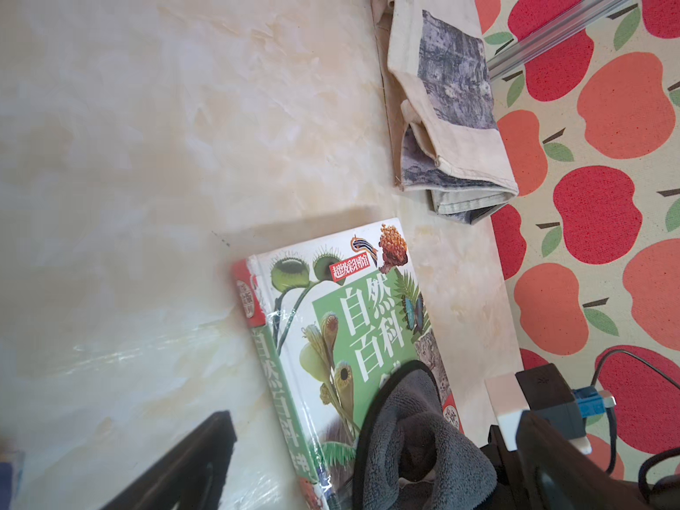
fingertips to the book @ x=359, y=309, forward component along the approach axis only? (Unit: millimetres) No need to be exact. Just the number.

137

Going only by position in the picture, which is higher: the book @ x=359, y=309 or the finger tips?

the book @ x=359, y=309

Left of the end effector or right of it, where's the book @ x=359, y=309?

left

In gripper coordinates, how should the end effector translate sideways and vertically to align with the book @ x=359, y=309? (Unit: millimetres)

13 to the left and 58 down

